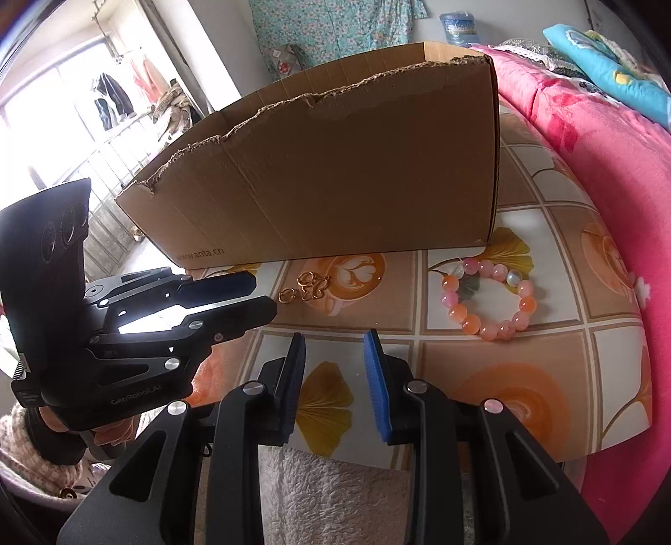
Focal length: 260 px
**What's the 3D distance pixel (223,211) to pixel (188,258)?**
9.7 centimeters

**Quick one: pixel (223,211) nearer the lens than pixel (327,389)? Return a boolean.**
false

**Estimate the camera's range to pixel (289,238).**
17.3 centimeters

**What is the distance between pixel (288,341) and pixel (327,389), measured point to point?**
4.0 centimeters

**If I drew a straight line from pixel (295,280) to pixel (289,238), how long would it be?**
3.0 centimeters

